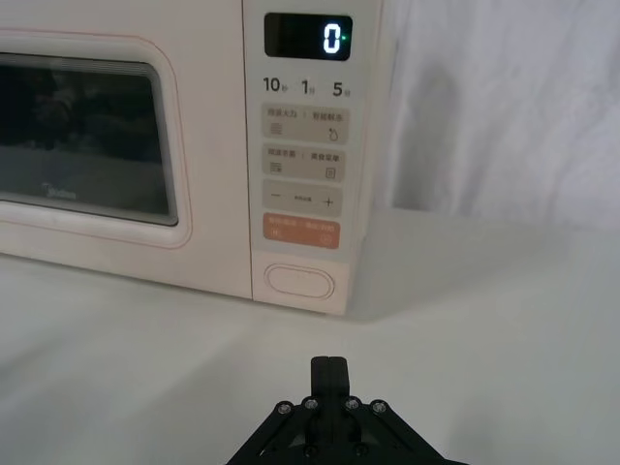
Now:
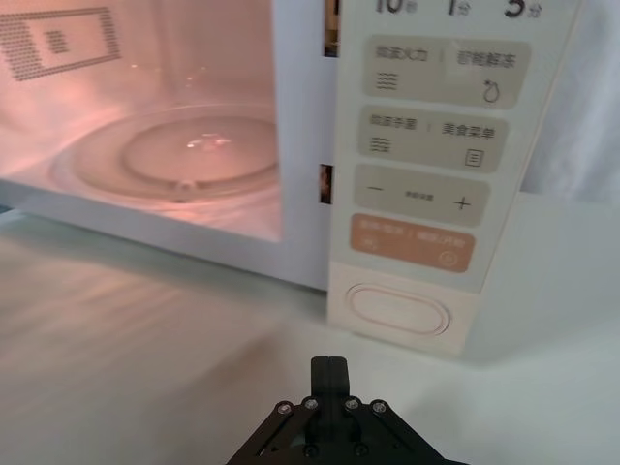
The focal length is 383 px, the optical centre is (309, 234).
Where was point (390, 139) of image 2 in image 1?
[281, 163]
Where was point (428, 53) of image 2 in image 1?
[297, 113]
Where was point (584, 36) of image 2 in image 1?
[443, 96]
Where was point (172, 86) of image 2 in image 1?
hidden
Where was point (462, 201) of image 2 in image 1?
[328, 201]
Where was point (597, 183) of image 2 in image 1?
[468, 203]
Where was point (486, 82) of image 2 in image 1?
[330, 129]
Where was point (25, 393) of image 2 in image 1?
[15, 361]
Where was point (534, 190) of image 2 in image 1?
[422, 209]
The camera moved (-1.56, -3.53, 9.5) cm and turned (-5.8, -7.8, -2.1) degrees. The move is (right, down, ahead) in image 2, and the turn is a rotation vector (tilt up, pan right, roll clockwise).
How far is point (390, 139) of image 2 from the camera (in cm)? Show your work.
Same point in image 1: (281, 163)
Lens distortion: small
Without the rotation = (281, 163) rotated by (5.8, 7.8, 2.1) degrees = (337, 122)
Shift in x = 337 - 390 = -53 px
Pixels from centre = 337 - 309 = 28 px
Depth = (focal length * move right - pixels from centre * move ahead) / shift = (383 * (-1.56) - 28 * 9.5) / (-53) = (-597.48 - 266) / (-53) = -863.48 / (-53) = 16.3 cm
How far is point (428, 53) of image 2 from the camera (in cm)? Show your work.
Same point in image 1: (297, 113)
Lens distortion: small
Without the rotation = (297, 113) rotated by (5.8, 7.8, 2.1) degrees = (355, 68)
Shift in x = 355 - 428 = -73 px
Pixels from centre = 355 - 309 = 46 px
Depth = (focal length * move right - pixels from centre * move ahead) / shift = (383 * (-1.56) - 46 * 9.5) / (-73) = (-597.48 - 437) / (-73) = -1034.48 / (-73) = 14.2 cm
